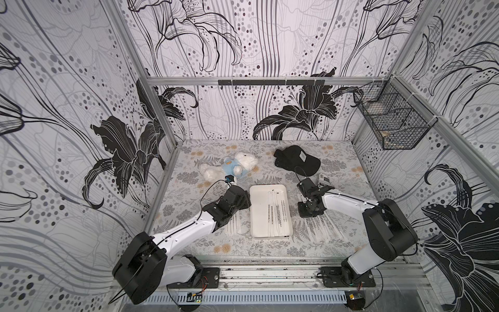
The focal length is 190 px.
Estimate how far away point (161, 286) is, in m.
0.735
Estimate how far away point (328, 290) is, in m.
0.726
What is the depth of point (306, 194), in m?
0.767
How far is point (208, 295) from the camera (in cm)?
72.2
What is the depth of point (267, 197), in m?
0.979
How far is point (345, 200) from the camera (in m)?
0.572
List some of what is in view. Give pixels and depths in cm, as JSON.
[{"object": "black baseball cap", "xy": [294, 158], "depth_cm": 107.4}, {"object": "white slotted cable duct", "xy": [313, 298], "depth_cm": 71.2}]
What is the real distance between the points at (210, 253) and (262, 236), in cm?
23.3
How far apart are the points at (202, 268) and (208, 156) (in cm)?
64.5
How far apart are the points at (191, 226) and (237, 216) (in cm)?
41.2
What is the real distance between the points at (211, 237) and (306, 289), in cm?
44.0
